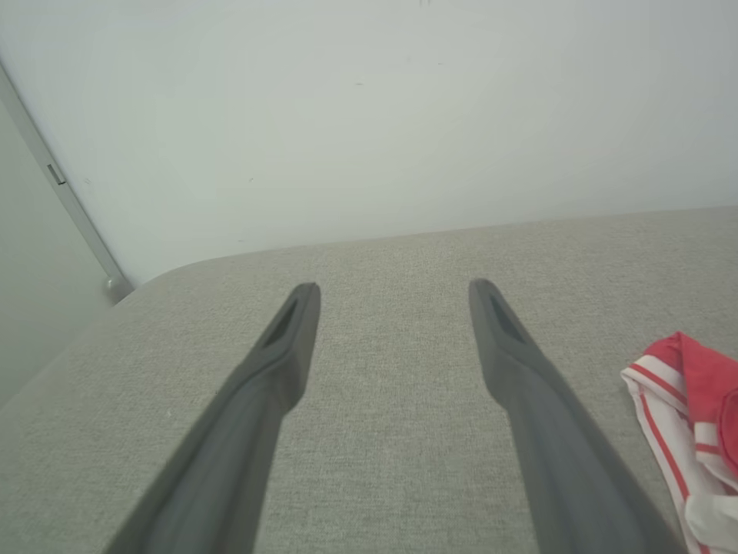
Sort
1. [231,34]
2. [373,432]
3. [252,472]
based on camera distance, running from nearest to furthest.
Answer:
[252,472] → [373,432] → [231,34]

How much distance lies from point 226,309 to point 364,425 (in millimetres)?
213

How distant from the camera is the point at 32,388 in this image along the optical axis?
1.167ft

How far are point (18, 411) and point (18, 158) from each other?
1.683 ft

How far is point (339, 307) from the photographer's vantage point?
0.337 metres

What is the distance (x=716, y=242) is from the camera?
0.993 ft

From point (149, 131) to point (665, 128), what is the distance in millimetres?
803

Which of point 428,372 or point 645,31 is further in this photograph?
point 645,31

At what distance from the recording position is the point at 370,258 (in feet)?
1.355

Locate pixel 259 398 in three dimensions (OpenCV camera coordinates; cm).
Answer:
(-2.1, 2.4, 7.7)

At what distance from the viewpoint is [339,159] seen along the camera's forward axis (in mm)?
604

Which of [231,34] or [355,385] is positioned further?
[231,34]

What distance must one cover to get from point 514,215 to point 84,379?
581 millimetres

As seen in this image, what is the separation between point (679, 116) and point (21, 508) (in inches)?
31.22

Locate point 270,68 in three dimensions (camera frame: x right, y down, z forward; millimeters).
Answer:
(-141, -303, 547)

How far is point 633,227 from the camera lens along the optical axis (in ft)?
1.178

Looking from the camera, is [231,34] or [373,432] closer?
[373,432]

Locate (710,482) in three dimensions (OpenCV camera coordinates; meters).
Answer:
(0.160, 0.098, 0.155)

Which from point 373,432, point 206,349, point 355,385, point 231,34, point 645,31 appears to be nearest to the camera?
point 373,432

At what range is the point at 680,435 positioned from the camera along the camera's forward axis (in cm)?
17.4

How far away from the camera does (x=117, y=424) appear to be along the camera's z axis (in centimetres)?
28.1

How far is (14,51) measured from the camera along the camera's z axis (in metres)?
0.597

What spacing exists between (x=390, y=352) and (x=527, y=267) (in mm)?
155
